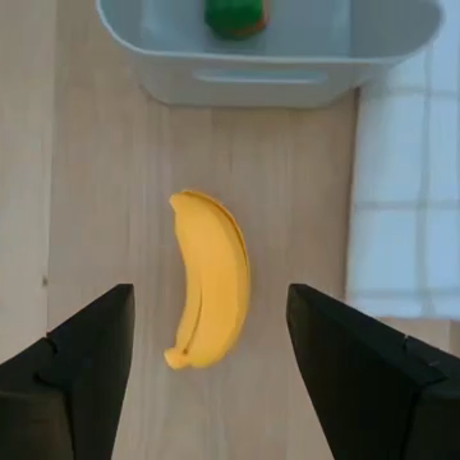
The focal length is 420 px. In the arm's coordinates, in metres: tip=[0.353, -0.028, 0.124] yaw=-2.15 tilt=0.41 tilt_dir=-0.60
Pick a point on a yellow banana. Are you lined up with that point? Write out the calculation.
Yellow banana: at (211, 277)
Where the gripper would land: (196, 284)
Gap right in the picture ≈ 0.007 m
Gap up in the picture ≈ 0.004 m
Picture right, in the arm's axes = (cos(yaw), sin(yaw)) = (cos(-2.15), sin(-2.15)) = (-0.547, -0.837)
Picture up, in the arm's axes = (-sin(yaw), cos(yaw)) = (0.837, -0.547)
Move = gap right × picture right + gap up × picture up = 0.007 × (-0.547, -0.837) + 0.004 × (0.837, -0.547) = (0.000, -0.008) m
Goal = tip + move = (0.353, -0.028) + (0.000, -0.008) = (0.353, -0.036) m
Length of the move = √(0.000² + (-0.008)²) = 0.008 m
Lined up (within 0.02 m)? 0.008 < 0.02, so yes
